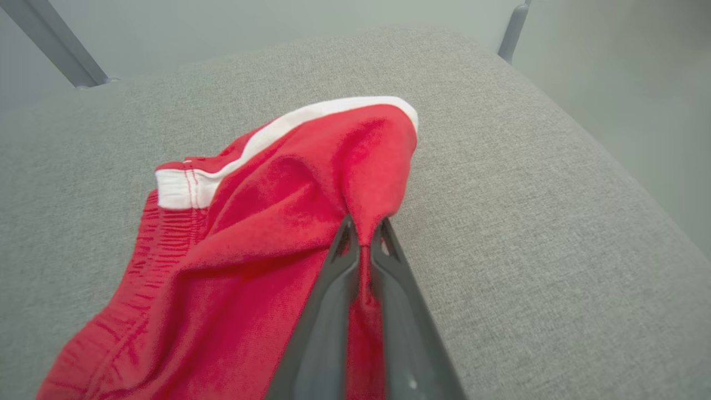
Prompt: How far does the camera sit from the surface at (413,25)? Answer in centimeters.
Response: 34.8cm

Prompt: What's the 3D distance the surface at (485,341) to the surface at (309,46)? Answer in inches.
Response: 12.8in

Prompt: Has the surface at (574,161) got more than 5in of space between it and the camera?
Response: yes

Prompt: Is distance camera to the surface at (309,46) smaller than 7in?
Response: no

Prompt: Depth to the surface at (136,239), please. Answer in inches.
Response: 6.0in

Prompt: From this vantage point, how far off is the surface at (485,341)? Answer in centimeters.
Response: 13.9cm

